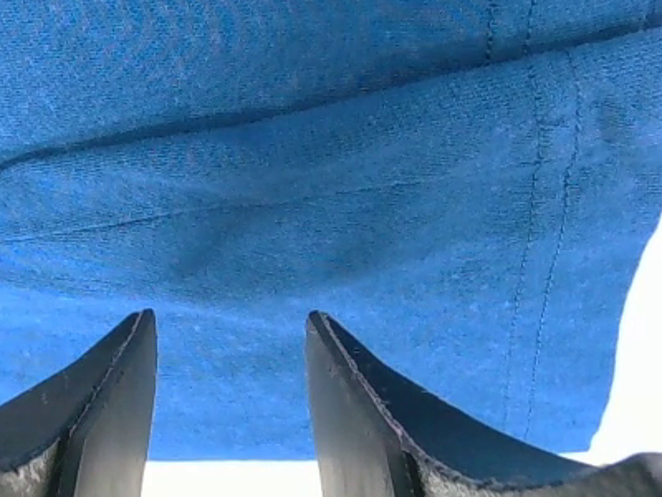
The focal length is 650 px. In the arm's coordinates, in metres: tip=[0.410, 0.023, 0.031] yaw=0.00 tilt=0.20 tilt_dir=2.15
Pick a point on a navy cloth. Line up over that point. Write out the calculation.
Navy cloth: pixel (28, 91)
Where the gripper would land: (236, 278)
Error right in the picture ≈ -0.044 m
Error up in the picture ≈ 0.047 m
Picture right, in the arm's axes = (cos(yaw), sin(yaw)) = (cos(0.00), sin(0.00)) = (1.000, 0.000)
Picture up, in the arm's axes = (-sin(yaw), cos(yaw)) = (0.000, 1.000)
Move = error right · picture right + error up · picture up = -0.044 · (1.000, 0.000) + 0.047 · (0.000, 1.000) = (-0.044, 0.047) m
Target = tip + move = (0.410, 0.023) + (-0.044, 0.047) = (0.366, 0.070) m
Distance to move = √((-0.044)² + 0.047²) = 0.064 m
Lined up before the move (within 0.02 m)? 0.064 ≥ 0.02, so no
